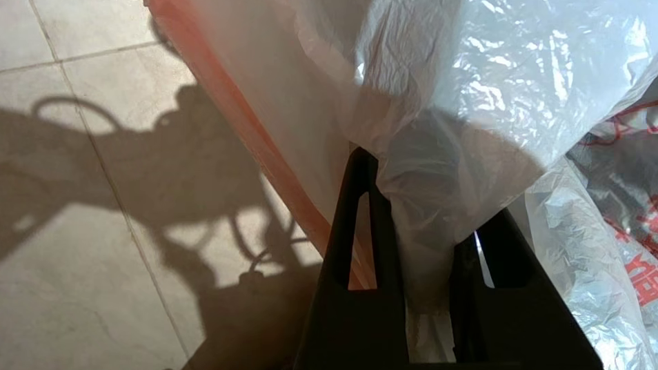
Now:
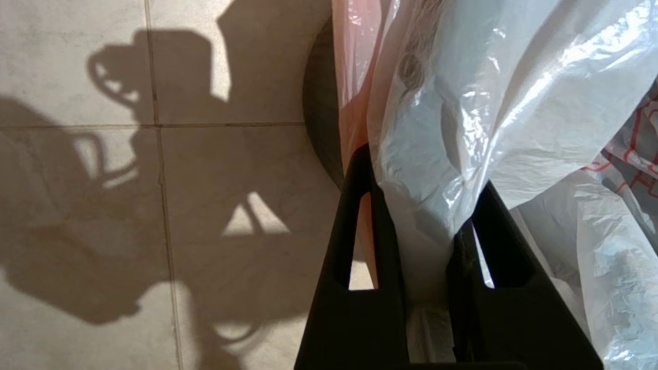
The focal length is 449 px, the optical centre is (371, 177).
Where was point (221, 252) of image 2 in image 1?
[151, 164]
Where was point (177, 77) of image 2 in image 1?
[60, 13]
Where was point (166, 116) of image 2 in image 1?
[63, 51]
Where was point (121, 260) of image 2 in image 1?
[67, 184]
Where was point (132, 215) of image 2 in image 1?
[63, 143]
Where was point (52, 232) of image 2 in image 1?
[2, 168]
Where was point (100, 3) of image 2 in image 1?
out of view
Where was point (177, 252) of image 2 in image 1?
[113, 169]
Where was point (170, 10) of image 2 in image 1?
out of view
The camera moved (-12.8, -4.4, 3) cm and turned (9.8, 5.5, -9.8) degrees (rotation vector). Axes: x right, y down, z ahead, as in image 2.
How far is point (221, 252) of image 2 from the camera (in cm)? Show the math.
Match in image 1: (151, 164)
Lens distortion: small
With the camera's turn undone = (151, 164) rotated by (-9.8, -5.5, 9.8) degrees = (93, 199)
Parallax in x = 93 - 221 = -128 px
Pixels from centre = 93 - 371 = -278 px
Depth = (focal length * move right - pixels from centre * move ahead) / parallax = (449 * (-12.8) - (-278) * 3) / (-128) = (-5747.2 - (-834)) / (-128) = -4913.2 / (-128) = 38.4 cm
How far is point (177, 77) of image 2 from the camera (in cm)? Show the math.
Match in image 1: (60, 13)
Lens distortion: small
With the camera's turn undone = (60, 13) rotated by (-9.8, -5.5, 9.8) degrees = (40, 33)
Parallax in x = 40 - 177 = -137 px
Pixels from centre = 40 - 371 = -331 px
Depth = (focal length * move right - pixels from centre * move ahead) / parallax = (449 * (-12.8) - (-331) * 3) / (-137) = (-5747.2 - (-993)) / (-137) = -4754.2 / (-137) = 34.7 cm
